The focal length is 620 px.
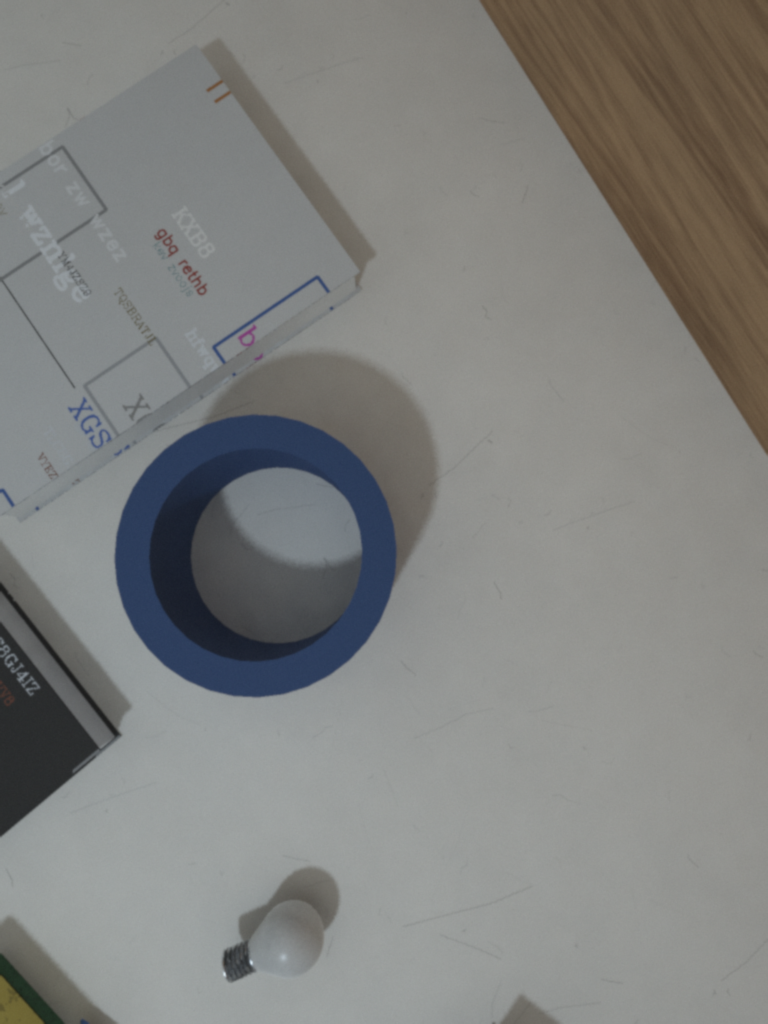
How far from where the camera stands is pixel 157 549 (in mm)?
229

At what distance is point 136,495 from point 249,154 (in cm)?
15.4

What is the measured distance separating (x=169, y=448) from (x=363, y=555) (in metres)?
0.08

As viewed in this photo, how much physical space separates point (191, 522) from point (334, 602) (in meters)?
0.07

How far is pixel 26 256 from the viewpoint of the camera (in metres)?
0.26

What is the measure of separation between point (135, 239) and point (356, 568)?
167mm

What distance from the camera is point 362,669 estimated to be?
0.27 metres

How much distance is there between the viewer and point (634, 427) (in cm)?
27.3

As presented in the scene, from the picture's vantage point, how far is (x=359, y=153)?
283 millimetres

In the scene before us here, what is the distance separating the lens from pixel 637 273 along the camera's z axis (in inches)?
10.96

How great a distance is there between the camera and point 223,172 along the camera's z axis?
26.2 cm

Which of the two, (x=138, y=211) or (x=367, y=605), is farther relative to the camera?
(x=138, y=211)

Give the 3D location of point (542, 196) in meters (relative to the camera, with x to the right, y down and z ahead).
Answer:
(0.072, -0.143, 0.281)

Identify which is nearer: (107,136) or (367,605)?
(367,605)

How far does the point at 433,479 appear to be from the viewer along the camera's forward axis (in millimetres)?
272

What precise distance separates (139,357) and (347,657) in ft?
0.49

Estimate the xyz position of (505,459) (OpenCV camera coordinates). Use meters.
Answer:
(0.053, -0.023, 0.272)

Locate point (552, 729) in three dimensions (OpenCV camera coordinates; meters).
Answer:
(0.072, 0.092, 0.264)

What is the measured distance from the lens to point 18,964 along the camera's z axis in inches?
10.12

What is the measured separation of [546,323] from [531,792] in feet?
0.67
